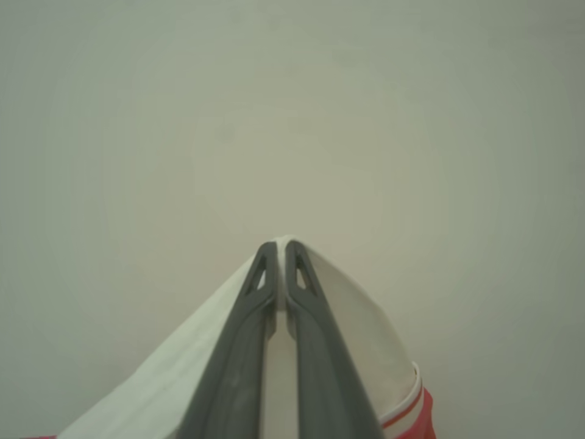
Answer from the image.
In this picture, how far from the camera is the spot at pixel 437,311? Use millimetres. 240 millimetres.
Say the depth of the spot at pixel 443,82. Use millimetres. 234 millimetres.
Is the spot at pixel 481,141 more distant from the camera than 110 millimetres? Yes.
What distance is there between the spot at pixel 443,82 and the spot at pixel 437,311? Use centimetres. 18.0 centimetres.
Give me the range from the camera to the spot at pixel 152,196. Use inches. 12.9 inches.
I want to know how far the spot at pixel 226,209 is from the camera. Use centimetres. 27.9 centimetres.
